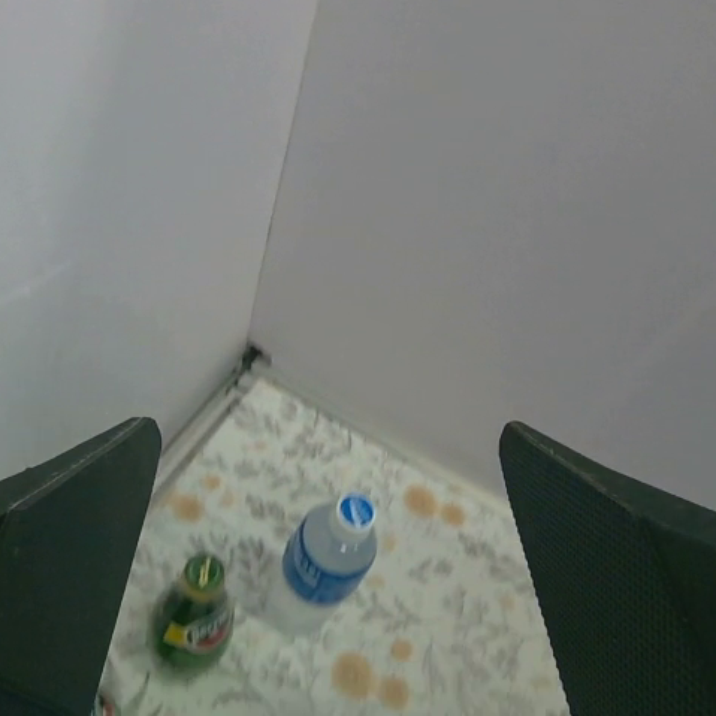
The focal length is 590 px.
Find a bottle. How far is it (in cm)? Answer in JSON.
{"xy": [331, 550], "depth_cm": 42.3}
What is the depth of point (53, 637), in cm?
9.6
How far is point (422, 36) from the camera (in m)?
0.435
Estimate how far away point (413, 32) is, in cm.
43.6
